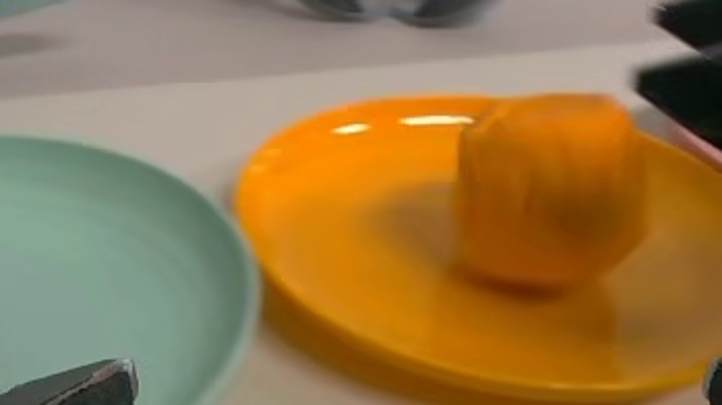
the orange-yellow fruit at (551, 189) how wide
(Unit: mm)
That'd be about 60 millimetres.

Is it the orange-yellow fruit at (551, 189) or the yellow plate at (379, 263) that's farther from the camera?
The more distant is the yellow plate.

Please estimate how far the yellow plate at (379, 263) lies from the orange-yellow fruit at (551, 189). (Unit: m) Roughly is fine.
roughly 0.07 metres

